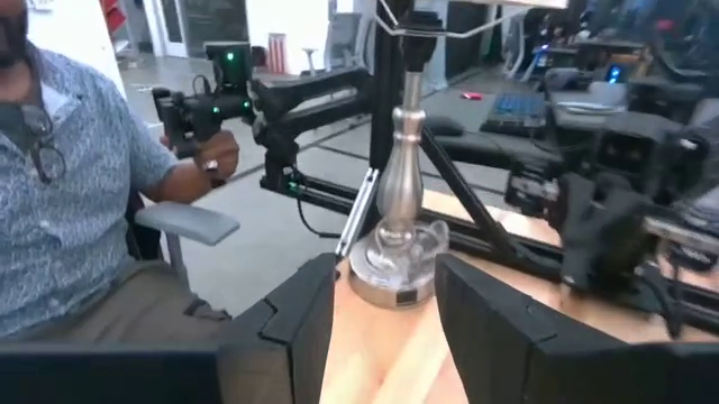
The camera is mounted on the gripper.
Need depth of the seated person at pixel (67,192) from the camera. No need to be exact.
0.46 meters
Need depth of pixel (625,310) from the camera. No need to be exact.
0.48 meters
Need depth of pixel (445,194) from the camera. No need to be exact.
0.76 meters
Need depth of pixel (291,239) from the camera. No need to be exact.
1.84 meters
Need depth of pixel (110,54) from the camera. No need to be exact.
2.33 meters
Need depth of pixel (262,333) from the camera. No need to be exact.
0.06 meters
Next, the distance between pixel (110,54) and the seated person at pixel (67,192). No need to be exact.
2.43 meters
